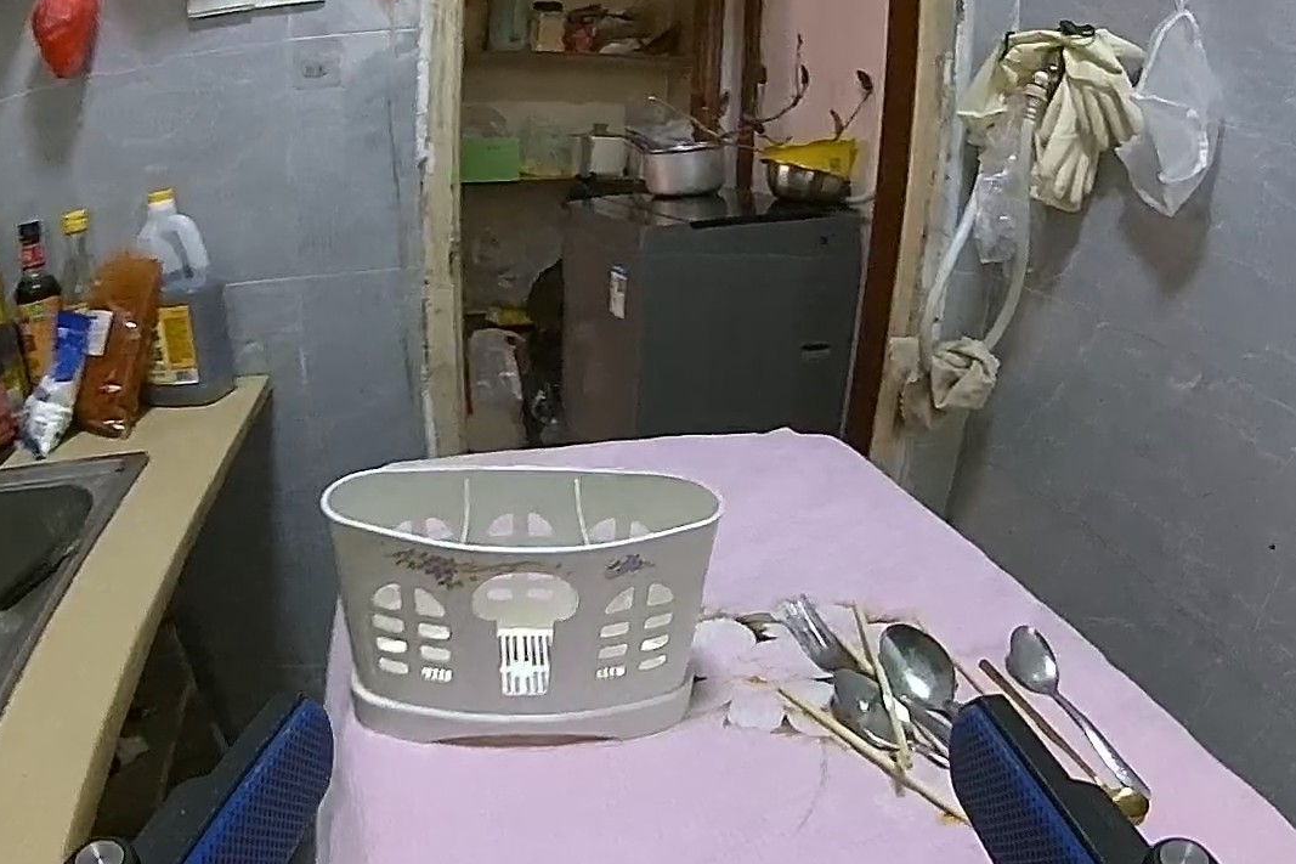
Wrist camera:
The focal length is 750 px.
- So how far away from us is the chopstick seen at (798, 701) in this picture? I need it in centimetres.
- 40.1 cm
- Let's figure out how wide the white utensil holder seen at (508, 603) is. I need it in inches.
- 6.8 in
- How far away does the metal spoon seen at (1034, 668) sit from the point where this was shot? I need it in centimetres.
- 40.4 cm
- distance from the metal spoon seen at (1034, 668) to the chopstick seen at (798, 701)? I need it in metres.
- 0.153 m
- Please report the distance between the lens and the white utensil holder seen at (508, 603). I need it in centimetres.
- 32.7 cm
